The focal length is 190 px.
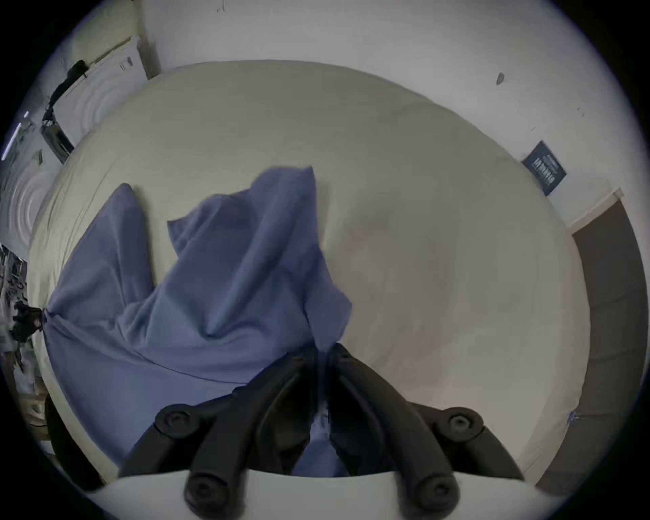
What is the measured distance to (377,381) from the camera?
0.066m

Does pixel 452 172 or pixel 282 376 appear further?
pixel 452 172

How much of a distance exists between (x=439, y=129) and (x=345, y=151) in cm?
23.0

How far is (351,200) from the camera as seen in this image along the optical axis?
0.173m

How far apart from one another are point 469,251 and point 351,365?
0.587 ft

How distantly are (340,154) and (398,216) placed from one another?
3.69 inches

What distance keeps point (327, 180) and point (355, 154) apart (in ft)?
0.182

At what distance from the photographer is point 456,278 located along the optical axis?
15.8 centimetres

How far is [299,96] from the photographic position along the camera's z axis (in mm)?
241

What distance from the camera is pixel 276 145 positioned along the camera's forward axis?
0.189 metres

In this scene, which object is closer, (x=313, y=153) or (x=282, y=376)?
(x=282, y=376)

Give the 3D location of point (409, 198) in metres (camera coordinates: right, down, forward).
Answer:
(0.087, -0.064, 0.181)

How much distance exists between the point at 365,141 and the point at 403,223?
4.75 inches

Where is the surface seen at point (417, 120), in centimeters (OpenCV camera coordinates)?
(16.2, -24.7, 25.5)

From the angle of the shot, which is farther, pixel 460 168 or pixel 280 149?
pixel 460 168

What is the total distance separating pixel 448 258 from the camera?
163 mm

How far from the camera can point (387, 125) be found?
23.1 centimetres

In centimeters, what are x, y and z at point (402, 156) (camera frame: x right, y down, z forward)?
(9.6, -12.9, 20.5)

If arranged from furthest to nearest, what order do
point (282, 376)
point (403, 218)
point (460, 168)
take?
1. point (460, 168)
2. point (403, 218)
3. point (282, 376)

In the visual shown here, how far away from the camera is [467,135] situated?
0.281 m

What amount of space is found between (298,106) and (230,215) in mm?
207

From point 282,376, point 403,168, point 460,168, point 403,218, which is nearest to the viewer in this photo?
point 282,376

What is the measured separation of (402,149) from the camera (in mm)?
211
